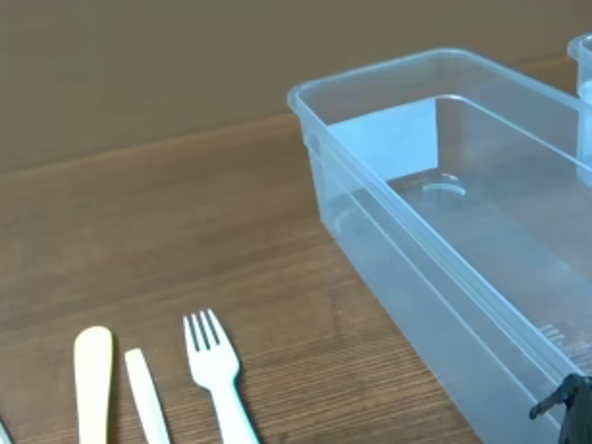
* **camera depth of the point at column 116, row 184:** 554 millimetres
* **depth of the point at column 546, row 246:** 401 millimetres
* **the point at column 382, row 321 camera distance:** 366 millimetres
* **the point at column 10, row 82 rearward offset from the point at column 461, row 431:** 256 millimetres
* **distance between the point at column 546, row 246 and the point at column 10, row 82:** 468 millimetres
